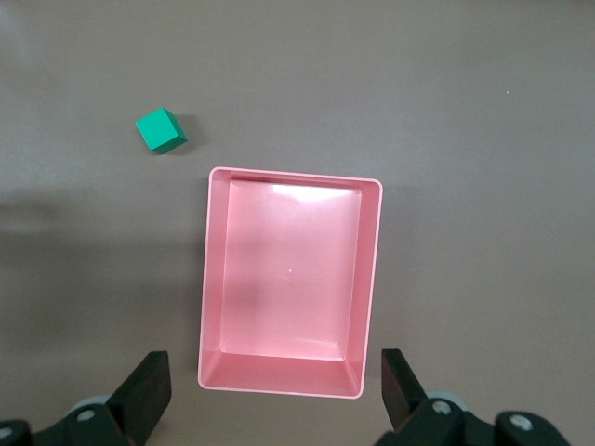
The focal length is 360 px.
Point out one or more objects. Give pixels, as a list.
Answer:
- pink bin (293, 177)

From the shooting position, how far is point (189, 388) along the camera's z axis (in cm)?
62.6

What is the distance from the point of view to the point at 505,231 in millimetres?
614

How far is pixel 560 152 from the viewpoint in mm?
605

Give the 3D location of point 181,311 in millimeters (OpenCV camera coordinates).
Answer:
(-203, 150, 617)

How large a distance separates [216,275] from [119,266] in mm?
178

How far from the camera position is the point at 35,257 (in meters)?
0.607

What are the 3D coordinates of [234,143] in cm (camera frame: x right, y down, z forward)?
(-10.9, -13.5, 59.9)

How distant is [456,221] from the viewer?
61.2 cm

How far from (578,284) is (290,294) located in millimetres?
502

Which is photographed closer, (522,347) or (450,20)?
(450,20)

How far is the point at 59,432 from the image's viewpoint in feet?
0.325

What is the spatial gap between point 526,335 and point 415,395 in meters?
0.642

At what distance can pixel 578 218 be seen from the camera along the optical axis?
2.011 feet

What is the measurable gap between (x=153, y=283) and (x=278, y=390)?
27.4cm

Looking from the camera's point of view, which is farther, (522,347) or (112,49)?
(522,347)

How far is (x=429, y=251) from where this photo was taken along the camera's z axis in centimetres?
61.5
